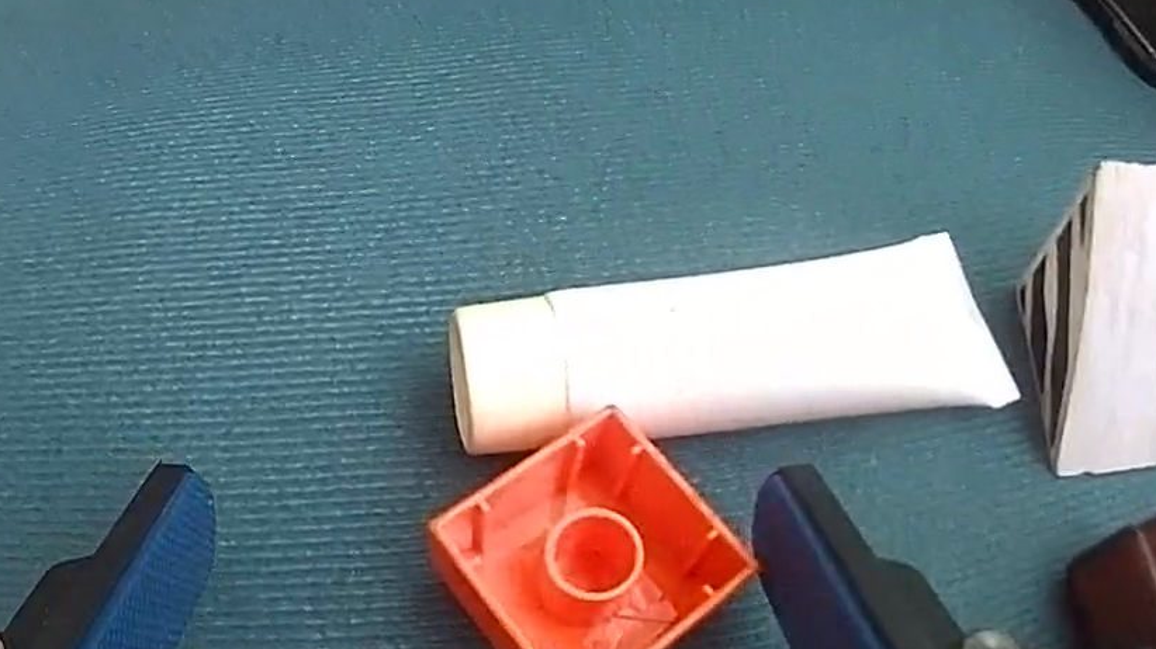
Input: Reading the picture downward from its upper edge, which comes last, the orange brick at (592, 578) or the white tube? Return JSON.
Output: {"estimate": "the orange brick"}
Input: Cropping away the lower part of the picture bit by bit, which of the white tube or the orange brick at (592, 578) is the last to remain? Return JSON.
Output: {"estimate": "the white tube"}
